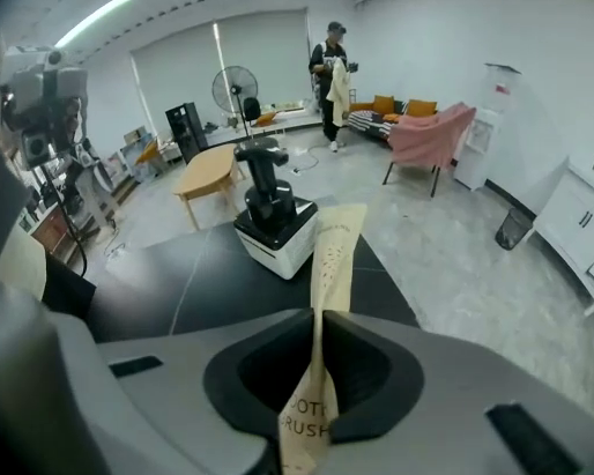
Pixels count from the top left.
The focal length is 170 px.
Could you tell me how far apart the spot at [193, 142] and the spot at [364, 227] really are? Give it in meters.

3.00

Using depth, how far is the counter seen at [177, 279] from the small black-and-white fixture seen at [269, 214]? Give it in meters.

0.19

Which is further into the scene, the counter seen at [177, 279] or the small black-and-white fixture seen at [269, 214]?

counter

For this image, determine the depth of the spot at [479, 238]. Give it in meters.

0.97

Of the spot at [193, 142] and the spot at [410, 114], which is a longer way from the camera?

spot at [193, 142]

